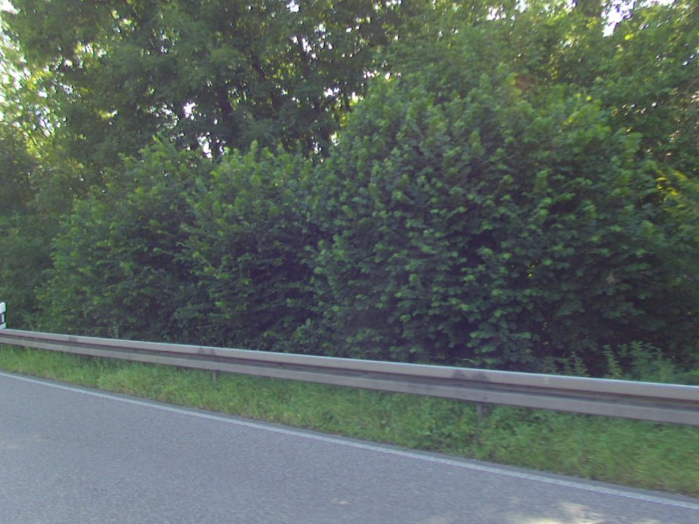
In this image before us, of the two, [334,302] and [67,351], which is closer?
[334,302]

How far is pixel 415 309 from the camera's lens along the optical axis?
28.4 feet

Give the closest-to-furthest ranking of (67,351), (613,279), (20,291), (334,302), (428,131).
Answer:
(613,279) < (428,131) < (334,302) < (67,351) < (20,291)

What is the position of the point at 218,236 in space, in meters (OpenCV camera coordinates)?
(-2.40, -0.44, 11.93)

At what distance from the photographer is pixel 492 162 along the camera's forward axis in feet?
29.7

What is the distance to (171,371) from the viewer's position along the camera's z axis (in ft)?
32.1

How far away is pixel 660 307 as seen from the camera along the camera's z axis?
881cm

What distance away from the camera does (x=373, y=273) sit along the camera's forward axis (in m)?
10.2

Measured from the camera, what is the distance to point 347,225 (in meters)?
9.16

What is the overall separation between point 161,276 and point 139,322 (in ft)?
3.56

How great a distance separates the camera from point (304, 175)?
11.2 metres

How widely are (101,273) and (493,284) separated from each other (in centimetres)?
798

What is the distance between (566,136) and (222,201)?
5729mm

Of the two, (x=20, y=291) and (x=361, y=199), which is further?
(x=20, y=291)

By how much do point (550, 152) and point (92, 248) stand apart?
8903mm

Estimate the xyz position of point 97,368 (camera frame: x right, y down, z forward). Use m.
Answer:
(-4.27, 1.75, 10.88)

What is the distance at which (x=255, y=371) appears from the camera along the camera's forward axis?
824 cm

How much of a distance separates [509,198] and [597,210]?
43.2 inches

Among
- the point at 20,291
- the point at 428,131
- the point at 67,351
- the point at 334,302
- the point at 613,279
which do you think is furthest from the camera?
the point at 20,291

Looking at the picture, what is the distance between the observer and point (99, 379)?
10.7m

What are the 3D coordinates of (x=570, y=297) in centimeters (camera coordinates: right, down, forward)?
(285, 45, 881)

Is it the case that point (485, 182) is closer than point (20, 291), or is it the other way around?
point (485, 182)

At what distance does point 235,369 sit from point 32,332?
29.6 feet
